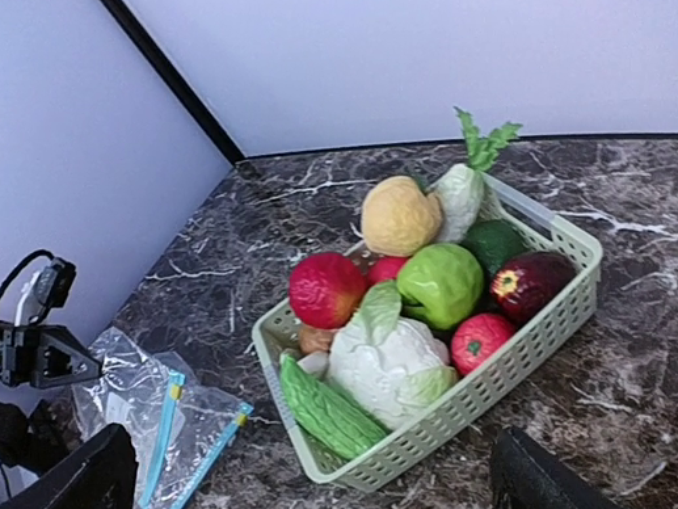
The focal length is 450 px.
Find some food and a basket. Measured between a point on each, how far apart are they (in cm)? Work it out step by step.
Food: pixel (328, 285), depth ≈ 39.9 cm
Basket: pixel (468, 400), depth ≈ 32.4 cm
Offset across the image ≈ 13.9 cm
Depth offset = 39.9 - 32.4 = 7.5 cm
Total distance = √(offset across the image² + depth offset²) = √(13.9² + 7.5²) = 15.8 cm
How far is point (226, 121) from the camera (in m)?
1.008
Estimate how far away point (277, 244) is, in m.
0.713
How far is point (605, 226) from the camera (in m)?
0.407
